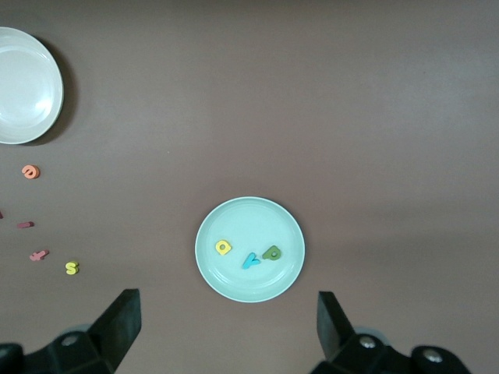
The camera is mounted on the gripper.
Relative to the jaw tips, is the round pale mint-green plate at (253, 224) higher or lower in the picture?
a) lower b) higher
b
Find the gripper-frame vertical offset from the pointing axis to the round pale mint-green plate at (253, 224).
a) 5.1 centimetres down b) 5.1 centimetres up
a
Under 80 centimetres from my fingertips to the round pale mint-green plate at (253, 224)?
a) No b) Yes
b
